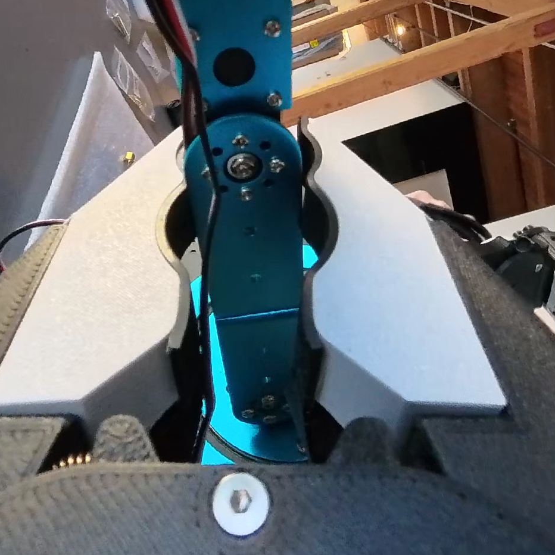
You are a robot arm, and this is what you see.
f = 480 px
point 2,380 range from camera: 7 centimeters
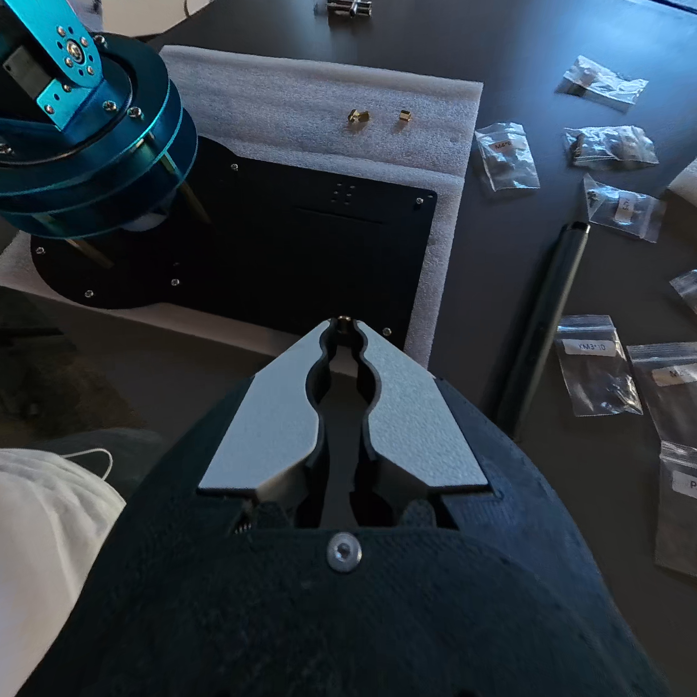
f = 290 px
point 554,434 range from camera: 16 centimeters
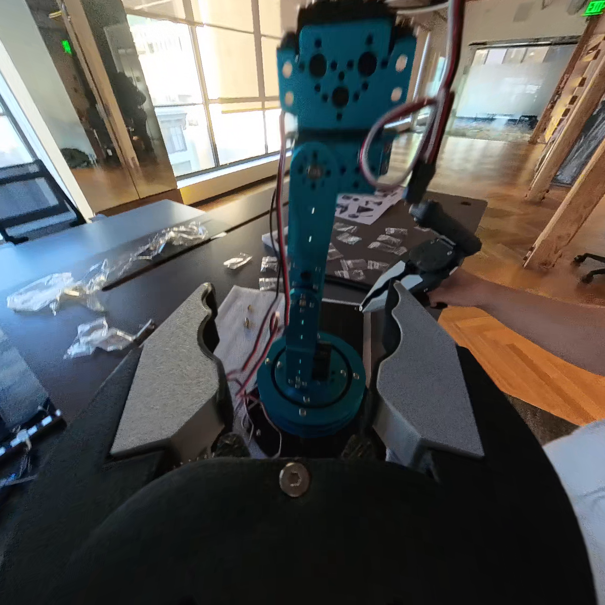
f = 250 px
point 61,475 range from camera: 5 centimeters
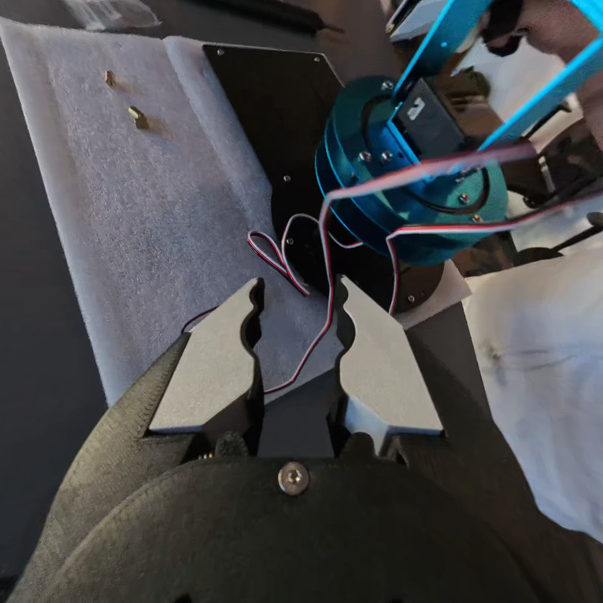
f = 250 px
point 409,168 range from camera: 11 centimeters
